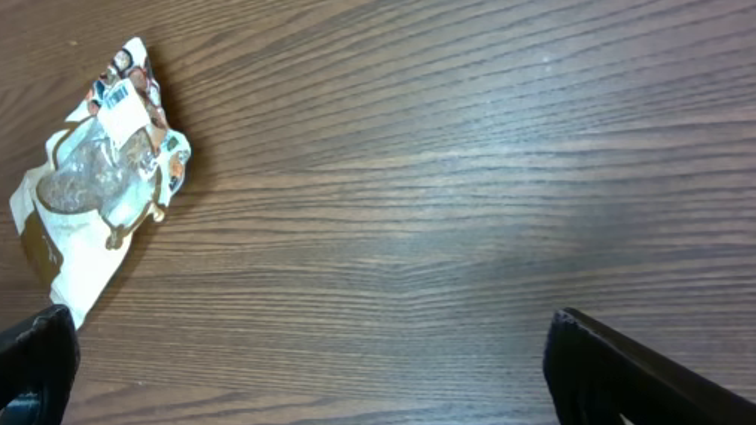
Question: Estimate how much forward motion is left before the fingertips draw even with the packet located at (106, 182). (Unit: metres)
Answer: 0.282m.

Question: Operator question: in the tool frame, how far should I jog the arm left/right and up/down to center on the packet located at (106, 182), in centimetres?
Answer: 17.0cm to the left, 11.5cm down.

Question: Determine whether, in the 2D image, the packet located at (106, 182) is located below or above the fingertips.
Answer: Above.

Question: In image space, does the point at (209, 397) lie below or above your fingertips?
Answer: Below.

